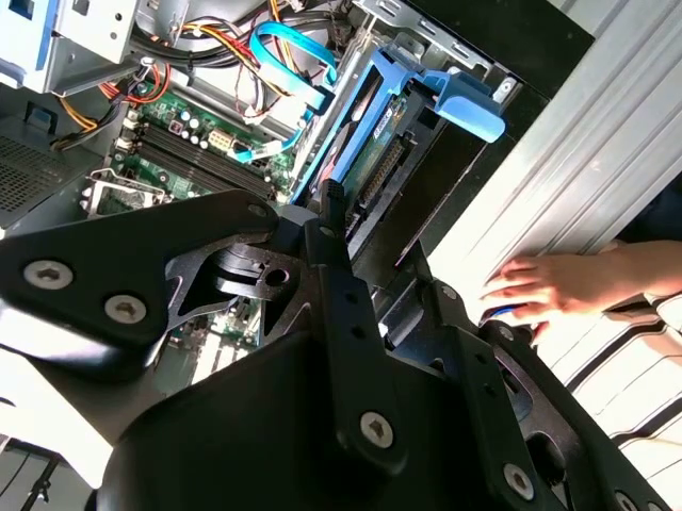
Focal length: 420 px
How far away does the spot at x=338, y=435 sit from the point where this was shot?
6.1 cm.
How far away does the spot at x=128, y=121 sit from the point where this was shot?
36.7 cm.
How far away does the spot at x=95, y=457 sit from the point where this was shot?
6.2 cm.
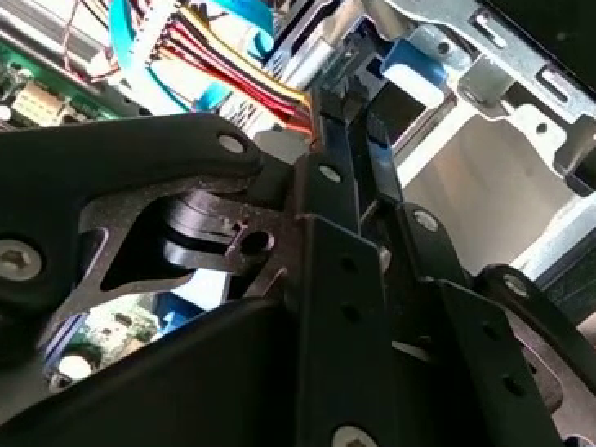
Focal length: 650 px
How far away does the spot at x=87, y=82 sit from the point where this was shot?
31.3 cm.
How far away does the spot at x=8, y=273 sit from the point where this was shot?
7.0 cm.
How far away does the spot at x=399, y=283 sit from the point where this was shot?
11.4 cm.
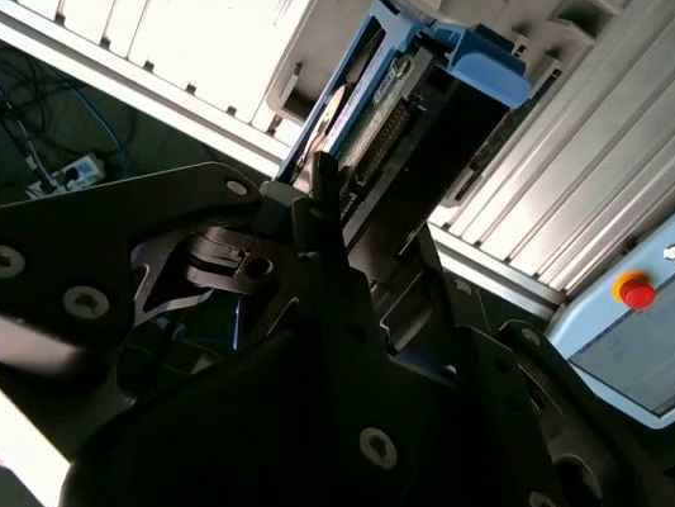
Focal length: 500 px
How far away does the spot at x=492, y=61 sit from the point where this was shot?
10.8 cm.
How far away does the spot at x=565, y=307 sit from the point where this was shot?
53.9 cm.
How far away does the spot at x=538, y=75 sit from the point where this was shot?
41.2 cm.
